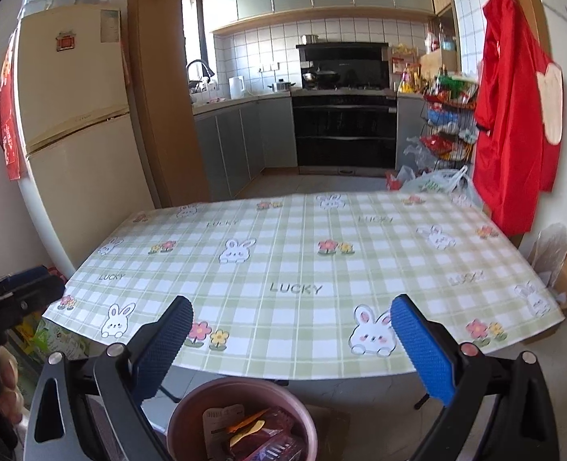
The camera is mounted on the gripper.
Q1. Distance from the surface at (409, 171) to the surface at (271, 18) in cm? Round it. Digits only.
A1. 200

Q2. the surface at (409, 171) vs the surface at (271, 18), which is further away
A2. surface at (271, 18)

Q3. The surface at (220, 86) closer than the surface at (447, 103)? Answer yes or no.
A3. no

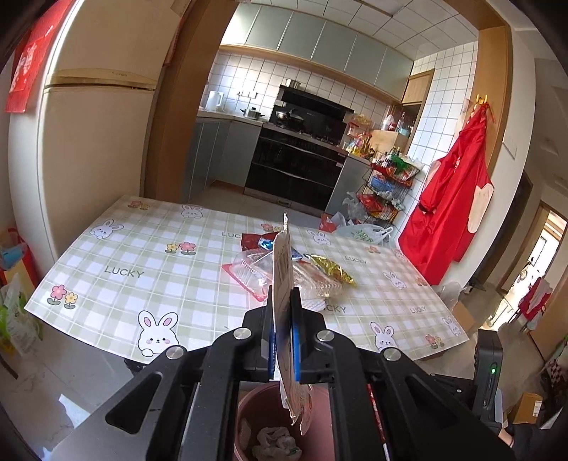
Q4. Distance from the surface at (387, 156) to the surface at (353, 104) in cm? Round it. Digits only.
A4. 115

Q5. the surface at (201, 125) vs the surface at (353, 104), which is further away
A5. surface at (353, 104)

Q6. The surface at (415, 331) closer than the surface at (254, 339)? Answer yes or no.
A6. no

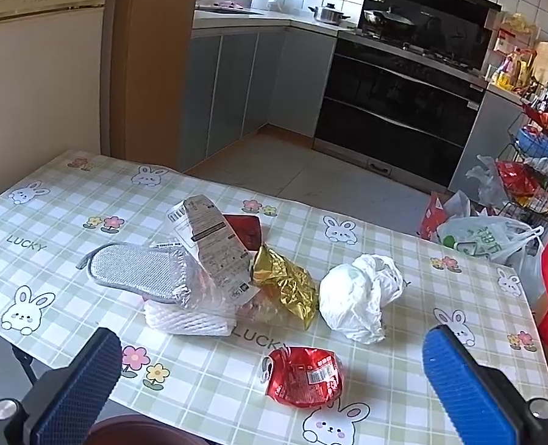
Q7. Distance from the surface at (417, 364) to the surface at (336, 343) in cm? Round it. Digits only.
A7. 14

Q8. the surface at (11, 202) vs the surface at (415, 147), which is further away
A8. surface at (415, 147)

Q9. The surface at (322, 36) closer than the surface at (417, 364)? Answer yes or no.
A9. no

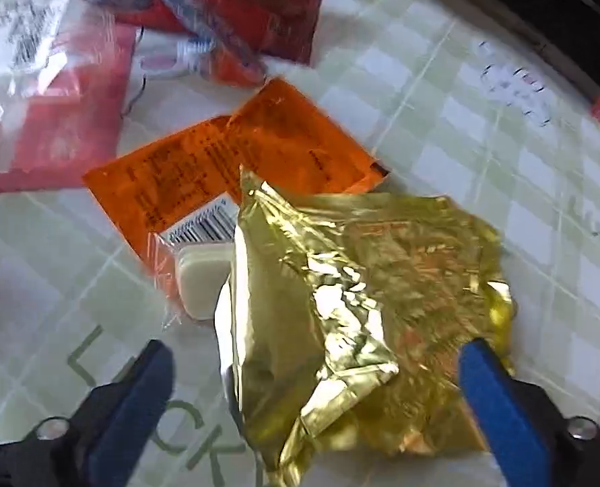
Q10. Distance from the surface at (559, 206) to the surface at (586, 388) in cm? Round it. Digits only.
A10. 13

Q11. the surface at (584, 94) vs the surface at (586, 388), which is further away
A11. surface at (584, 94)

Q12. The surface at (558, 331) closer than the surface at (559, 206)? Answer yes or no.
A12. yes

